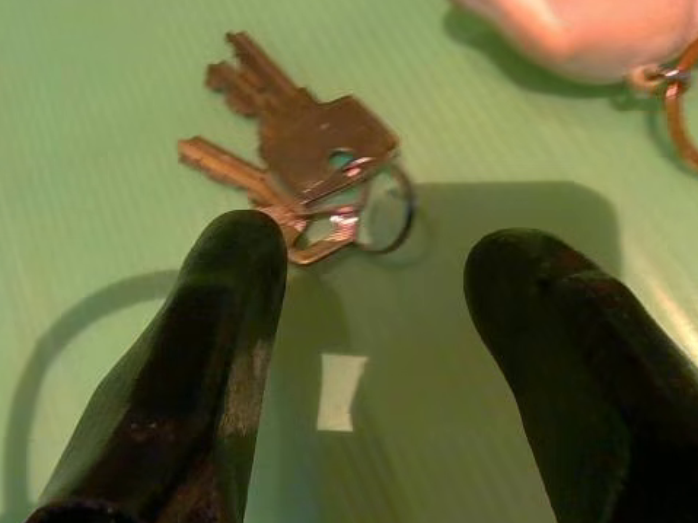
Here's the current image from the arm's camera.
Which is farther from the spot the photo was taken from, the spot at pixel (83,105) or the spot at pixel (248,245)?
The spot at pixel (83,105).

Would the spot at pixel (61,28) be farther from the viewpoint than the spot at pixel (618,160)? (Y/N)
Y.

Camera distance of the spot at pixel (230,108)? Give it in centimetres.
14.0 cm.

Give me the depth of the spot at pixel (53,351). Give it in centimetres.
13.8 cm.

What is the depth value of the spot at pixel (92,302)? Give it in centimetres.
13.9 cm.

